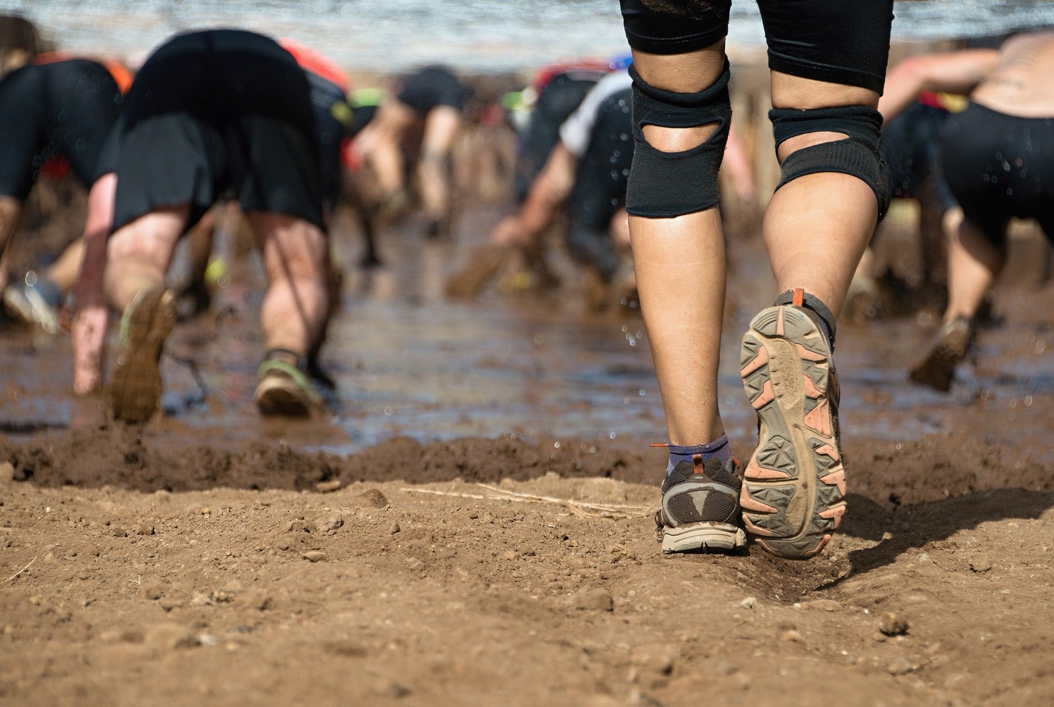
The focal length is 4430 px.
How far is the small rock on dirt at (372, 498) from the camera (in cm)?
496.1
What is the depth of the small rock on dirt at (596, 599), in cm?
460.8
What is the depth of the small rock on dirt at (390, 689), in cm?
438.7
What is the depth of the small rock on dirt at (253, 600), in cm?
457.7
